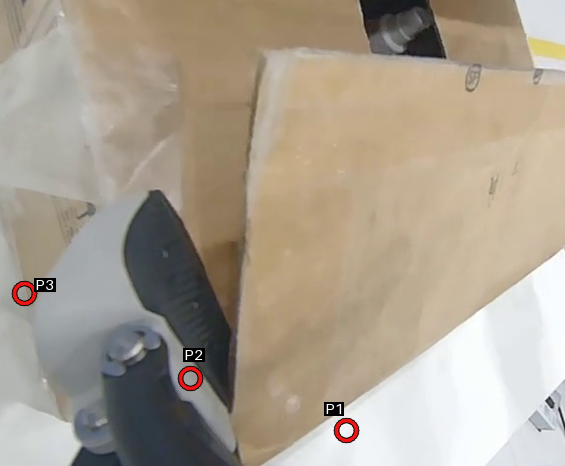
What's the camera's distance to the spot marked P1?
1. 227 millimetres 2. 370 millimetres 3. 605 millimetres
2
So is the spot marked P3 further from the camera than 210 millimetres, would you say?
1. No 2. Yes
2
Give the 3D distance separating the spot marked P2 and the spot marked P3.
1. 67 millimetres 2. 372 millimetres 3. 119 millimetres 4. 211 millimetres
4
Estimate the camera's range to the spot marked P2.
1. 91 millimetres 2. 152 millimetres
1
